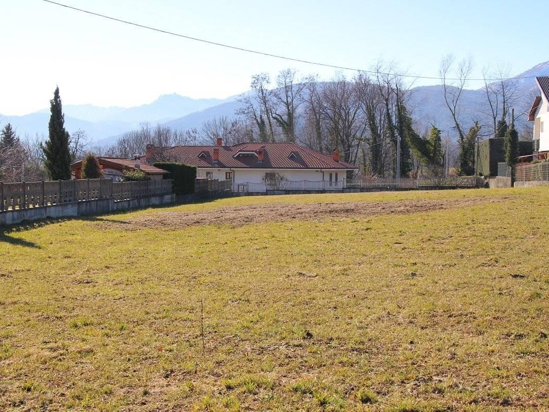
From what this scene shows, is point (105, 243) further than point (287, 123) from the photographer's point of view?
No

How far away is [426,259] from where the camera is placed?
11.9 meters

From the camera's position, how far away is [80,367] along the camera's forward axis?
6080 mm

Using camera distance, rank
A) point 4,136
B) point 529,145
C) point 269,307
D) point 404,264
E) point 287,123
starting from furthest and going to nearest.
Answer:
point 287,123, point 4,136, point 529,145, point 404,264, point 269,307

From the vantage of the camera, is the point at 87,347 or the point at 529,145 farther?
the point at 529,145

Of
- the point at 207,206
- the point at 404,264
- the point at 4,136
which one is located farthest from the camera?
the point at 4,136

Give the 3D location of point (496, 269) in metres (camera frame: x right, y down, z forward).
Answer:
(4.29, 1.22, 10.47)

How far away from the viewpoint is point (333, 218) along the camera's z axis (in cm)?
1968

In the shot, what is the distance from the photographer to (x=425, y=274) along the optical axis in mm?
10545

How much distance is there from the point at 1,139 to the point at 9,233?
40.7 meters

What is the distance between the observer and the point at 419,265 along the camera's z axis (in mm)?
11368

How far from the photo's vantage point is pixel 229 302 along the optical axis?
8906 millimetres

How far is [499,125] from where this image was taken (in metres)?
65.3

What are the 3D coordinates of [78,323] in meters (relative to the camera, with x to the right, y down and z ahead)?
(-2.87, 1.72, 7.81)

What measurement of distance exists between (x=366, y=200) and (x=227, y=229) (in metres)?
11.1

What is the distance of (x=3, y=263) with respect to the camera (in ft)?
41.2

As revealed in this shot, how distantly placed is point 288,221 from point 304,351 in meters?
13.5

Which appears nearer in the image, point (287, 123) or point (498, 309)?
point (498, 309)

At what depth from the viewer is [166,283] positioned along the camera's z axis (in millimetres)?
10482

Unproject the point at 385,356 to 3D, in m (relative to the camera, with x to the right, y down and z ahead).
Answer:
(1.30, 1.76, 6.33)

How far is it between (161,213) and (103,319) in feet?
58.7

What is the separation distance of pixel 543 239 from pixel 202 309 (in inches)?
345

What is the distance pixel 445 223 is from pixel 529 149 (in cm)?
3658
